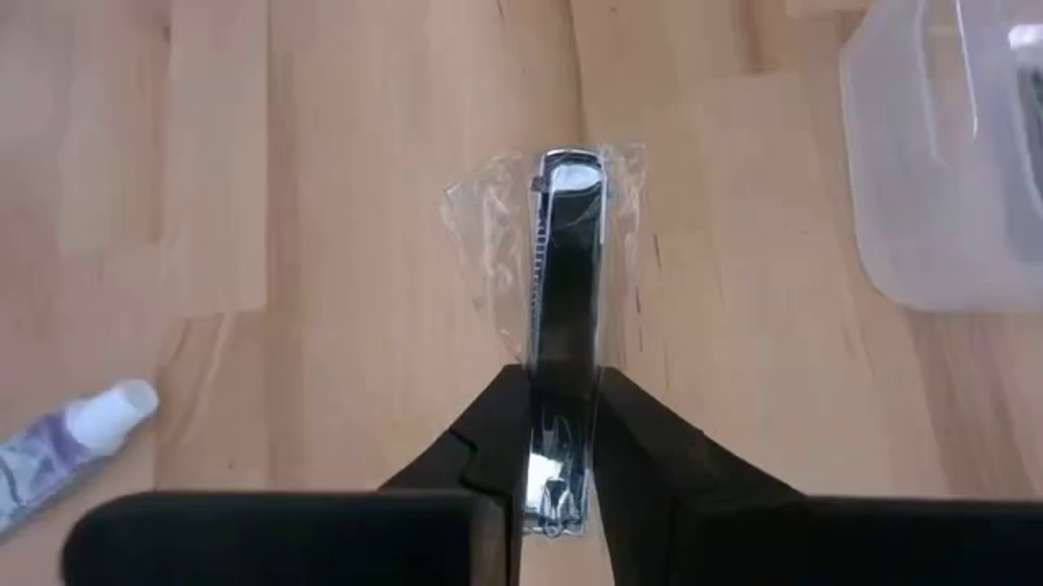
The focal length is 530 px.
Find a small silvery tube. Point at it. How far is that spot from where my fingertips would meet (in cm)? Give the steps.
Where the fingertips would meet: pixel (568, 386), depth ≈ 10.9 cm
Small silvery tube: pixel (77, 433), depth ≈ 19.2 cm
Forward = object depth − fingertip depth = 19.2 − 10.9 = 8.3 cm
Right of the fingertips ≈ -17.1 cm
Down from the fingertips ≈ 3.2 cm
Total distance = √(forward² + right² + down²) = √(8.3² + (-17.1)² + 3.2²) = 19.3 cm
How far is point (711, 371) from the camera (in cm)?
20.2
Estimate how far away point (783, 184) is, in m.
0.215
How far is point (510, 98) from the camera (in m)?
0.229
